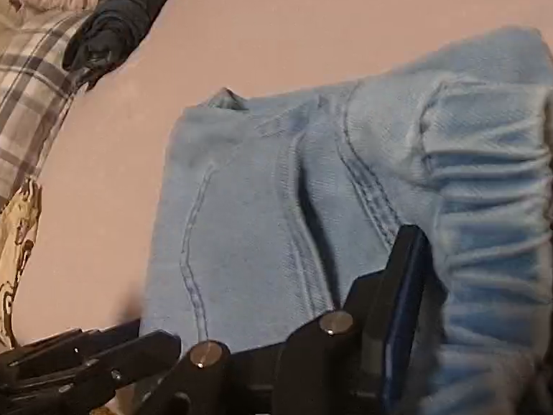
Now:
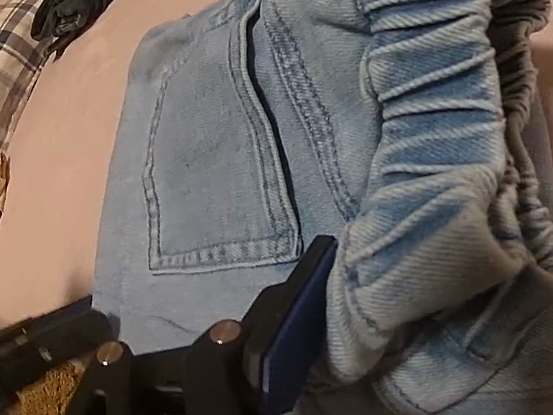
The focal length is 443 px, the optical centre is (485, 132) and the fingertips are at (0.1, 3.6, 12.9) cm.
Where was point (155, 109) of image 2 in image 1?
[197, 199]
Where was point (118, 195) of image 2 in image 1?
[160, 274]
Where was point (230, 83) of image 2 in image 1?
[276, 201]
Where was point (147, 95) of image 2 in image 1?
[189, 181]
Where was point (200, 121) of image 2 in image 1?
[245, 228]
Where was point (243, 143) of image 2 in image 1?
[288, 263]
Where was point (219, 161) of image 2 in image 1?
[265, 273]
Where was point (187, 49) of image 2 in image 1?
[233, 149]
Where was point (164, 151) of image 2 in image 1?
[207, 245]
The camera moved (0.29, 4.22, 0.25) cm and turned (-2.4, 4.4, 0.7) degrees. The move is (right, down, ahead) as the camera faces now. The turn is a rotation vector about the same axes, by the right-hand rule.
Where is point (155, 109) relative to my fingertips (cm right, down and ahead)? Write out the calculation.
Match in image 1: (197, 199)
Lens distortion: too large to triangulate
Depth ≈ 16.9 cm
Right of the camera ≈ -15.8 cm
Down from the camera ≈ -1.1 cm
From the fingertips = (right, down, depth) - fingertips = (-15.8, -1.1, 16.9) - (0.1, 3.6, 12.9) = (-15.9, -4.7, 4.0) cm
Is that point where the fingertips would close? no
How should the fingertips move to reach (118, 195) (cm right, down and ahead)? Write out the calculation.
Match in image 1: (160, 274)
Lens distortion: too large to triangulate
Depth ≈ 16.8 cm
Right of the camera ≈ -18.9 cm
Down from the camera ≈ 3.2 cm
From the fingertips = (right, down, depth) - fingertips = (-18.9, 3.2, 16.8) - (0.1, 3.6, 12.9) = (-19.0, -0.4, 3.9) cm
Is that point where the fingertips would close? no
